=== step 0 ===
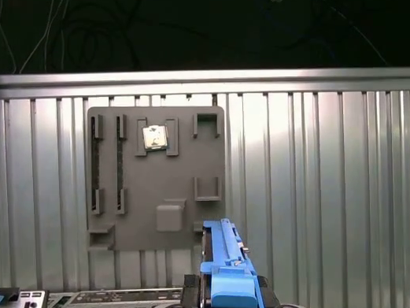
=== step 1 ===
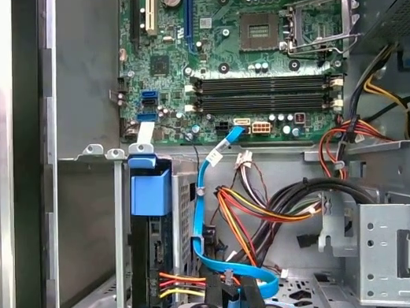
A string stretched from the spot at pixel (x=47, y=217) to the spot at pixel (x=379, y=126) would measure 32.2cm.
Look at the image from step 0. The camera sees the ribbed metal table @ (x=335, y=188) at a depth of 49.0cm.
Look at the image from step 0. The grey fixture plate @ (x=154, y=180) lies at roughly 47.3cm from the camera.
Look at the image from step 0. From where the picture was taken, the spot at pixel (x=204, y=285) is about 13.1cm away.
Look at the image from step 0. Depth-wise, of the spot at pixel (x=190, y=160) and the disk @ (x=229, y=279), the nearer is the disk @ (x=229, y=279).
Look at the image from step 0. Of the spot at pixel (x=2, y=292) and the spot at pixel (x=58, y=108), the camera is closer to the spot at pixel (x=2, y=292).
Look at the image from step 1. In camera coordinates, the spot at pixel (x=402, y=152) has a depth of 19.9cm.
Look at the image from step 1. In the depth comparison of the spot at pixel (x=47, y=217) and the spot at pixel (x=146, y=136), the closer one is the spot at pixel (x=47, y=217).
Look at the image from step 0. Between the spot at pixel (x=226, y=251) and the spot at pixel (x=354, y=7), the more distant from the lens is the spot at pixel (x=354, y=7).
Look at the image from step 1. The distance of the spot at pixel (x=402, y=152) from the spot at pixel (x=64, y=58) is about 26.8cm.
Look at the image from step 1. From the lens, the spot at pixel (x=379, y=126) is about 32.7cm away.
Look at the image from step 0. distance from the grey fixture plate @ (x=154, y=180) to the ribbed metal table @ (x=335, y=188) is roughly 28.6cm
